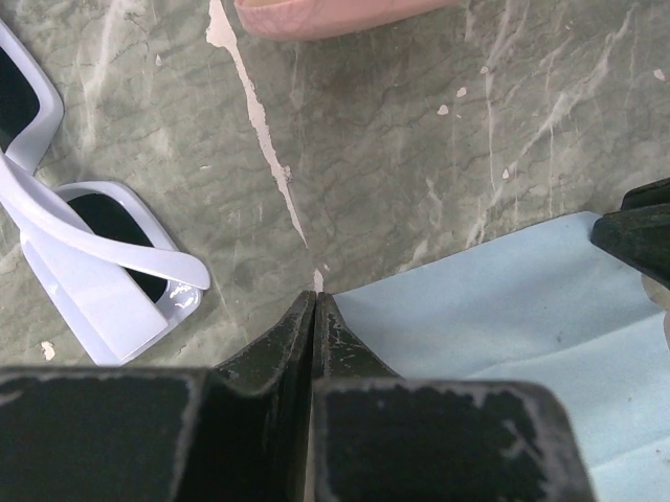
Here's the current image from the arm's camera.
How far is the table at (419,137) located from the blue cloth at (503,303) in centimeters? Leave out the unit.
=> 7.2
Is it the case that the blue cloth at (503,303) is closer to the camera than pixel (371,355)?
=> No
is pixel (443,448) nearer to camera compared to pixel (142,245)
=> Yes
